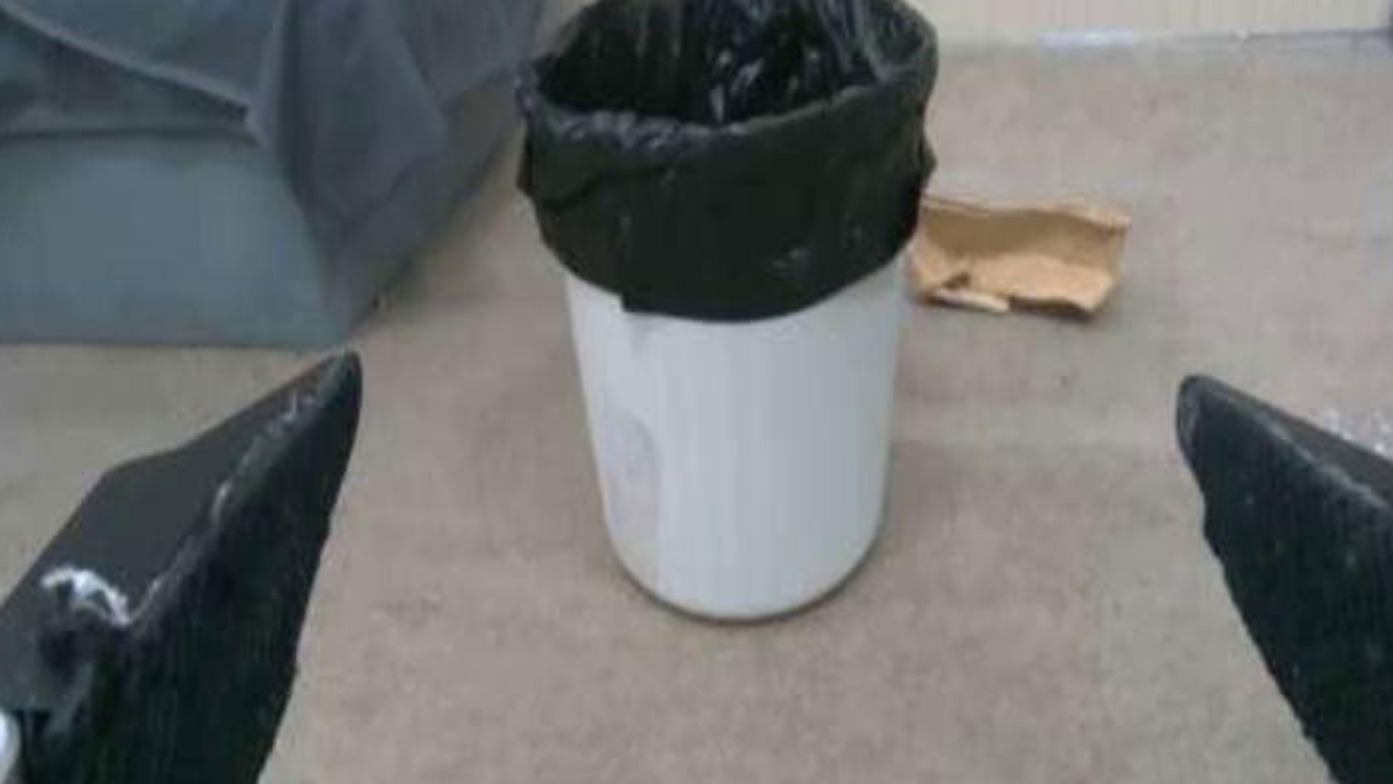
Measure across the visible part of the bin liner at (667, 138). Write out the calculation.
Physical size ~ 21.8 cm
Edge pixels: (526, 138), (924, 138)
Size in the image = 924 - 526 = 398 px
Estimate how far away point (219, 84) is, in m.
0.830
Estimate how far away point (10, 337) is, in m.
1.003
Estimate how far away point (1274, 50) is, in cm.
134.1
